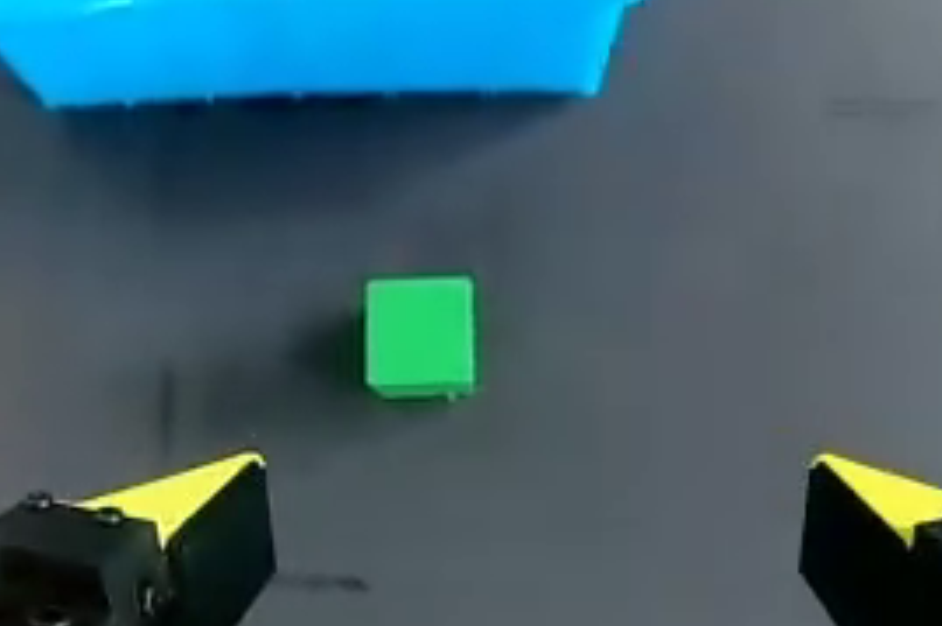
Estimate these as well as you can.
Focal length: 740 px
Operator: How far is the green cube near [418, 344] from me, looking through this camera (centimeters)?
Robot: Approximately 19.7cm.
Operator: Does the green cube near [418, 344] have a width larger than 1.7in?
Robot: No.
